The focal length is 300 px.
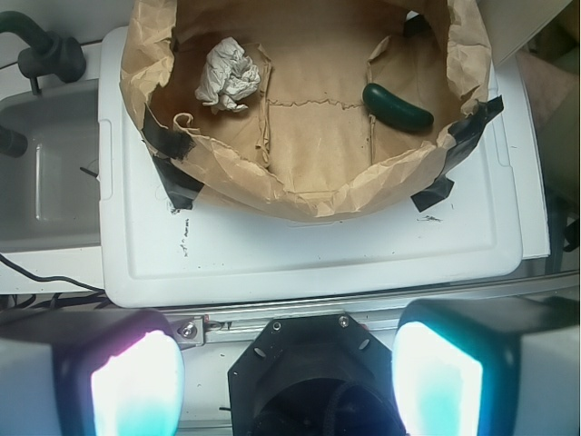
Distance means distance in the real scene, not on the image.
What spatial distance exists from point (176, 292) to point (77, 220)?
138mm

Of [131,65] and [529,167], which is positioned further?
[529,167]

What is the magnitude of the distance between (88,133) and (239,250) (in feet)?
0.70

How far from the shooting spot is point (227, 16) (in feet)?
0.92

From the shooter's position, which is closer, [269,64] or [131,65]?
[131,65]

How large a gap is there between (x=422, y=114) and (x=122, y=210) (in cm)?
31.0

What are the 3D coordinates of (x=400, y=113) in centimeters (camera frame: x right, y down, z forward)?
(11.6, -10.1, 27.3)

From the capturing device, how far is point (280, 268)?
11.50 inches

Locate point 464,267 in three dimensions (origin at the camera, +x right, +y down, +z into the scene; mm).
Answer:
(184, 44, 285)

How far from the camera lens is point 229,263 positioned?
29.5 cm

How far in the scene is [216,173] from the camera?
176mm

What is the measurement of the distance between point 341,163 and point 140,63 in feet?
0.63

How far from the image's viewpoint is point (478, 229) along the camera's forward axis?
0.945 feet

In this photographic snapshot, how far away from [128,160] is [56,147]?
0.10 metres

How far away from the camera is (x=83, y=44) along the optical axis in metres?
0.33

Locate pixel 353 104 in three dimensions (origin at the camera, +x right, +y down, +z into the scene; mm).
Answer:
(78, -118, 298)

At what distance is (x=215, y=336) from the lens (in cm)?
29.2

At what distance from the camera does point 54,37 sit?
292mm

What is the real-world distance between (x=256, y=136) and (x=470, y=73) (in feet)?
0.60

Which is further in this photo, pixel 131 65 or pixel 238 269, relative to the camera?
pixel 238 269

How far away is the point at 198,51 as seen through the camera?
0.29 meters
